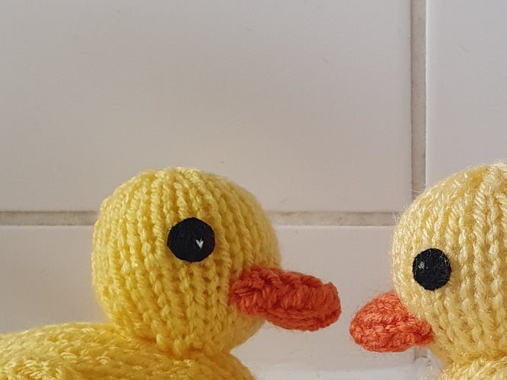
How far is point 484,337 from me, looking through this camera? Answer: 32.2cm
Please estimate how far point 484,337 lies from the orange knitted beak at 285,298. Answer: 5.3cm
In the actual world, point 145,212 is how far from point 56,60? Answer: 11.4cm
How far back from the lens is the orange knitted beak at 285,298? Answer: 32.7cm
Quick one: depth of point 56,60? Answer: 41.4cm
